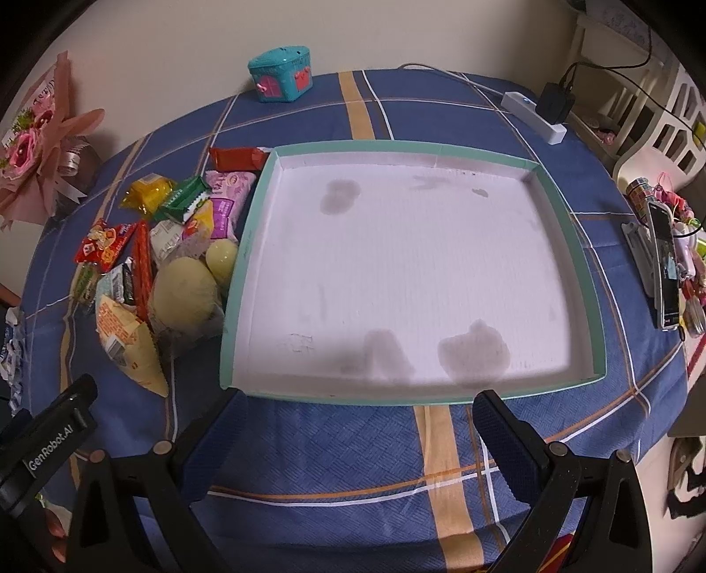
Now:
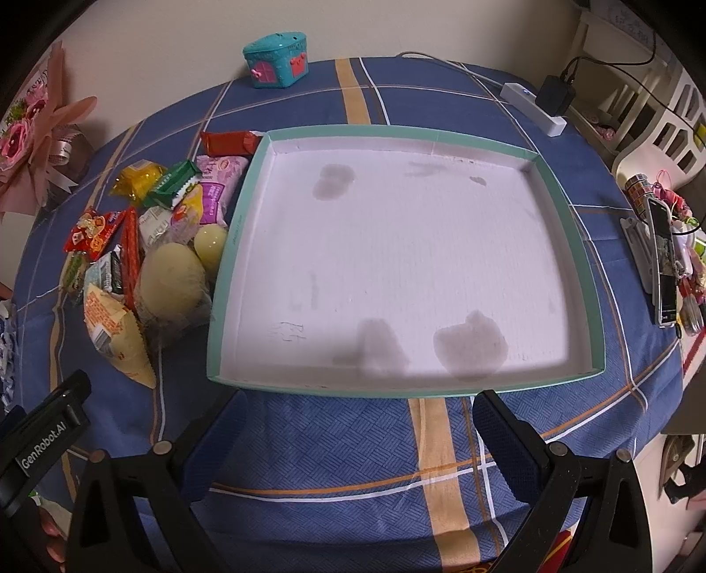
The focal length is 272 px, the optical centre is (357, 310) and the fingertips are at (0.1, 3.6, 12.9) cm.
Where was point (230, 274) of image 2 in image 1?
[242, 287]
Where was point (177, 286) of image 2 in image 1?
[190, 299]
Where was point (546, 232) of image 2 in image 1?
[547, 241]
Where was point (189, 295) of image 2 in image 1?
[202, 307]
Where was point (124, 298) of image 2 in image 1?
[136, 309]
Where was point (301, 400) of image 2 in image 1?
[310, 409]
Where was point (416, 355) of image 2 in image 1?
[421, 364]
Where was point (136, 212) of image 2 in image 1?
[146, 225]
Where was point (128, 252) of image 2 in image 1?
[140, 264]
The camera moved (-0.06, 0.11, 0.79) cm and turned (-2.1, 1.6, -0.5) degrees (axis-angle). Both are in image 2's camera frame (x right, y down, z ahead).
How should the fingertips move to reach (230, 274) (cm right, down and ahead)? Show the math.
Match in image 1: (242, 287)
Lens distortion: small
Without the rotation = (242, 287) rotated by (2.1, -1.6, 0.5) degrees = (233, 276)
Shift in x = 233 − 230 = 3 px, too small to triangulate
Depth by eye ≈ 17.8 cm
Right of the camera ≈ -9.0 cm
Down from the camera ≈ -2.6 cm
Offset = (right, down, depth) − fingertips = (-9.0, -2.6, 17.8) − (0.1, 3.6, 12.9) = (-9.1, -6.2, 4.9) cm
Between the fingers? no
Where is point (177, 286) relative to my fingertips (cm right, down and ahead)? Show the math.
Match in image 1: (190, 299)
Lens distortion: too large to triangulate
Depth by eye ≈ 15.6 cm
Right of the camera ≈ -12.3 cm
Down from the camera ≈ -1.7 cm
Offset = (right, down, depth) − fingertips = (-12.3, -1.7, 15.6) − (0.1, 3.6, 12.9) = (-12.4, -5.3, 2.7) cm
Between the fingers? no
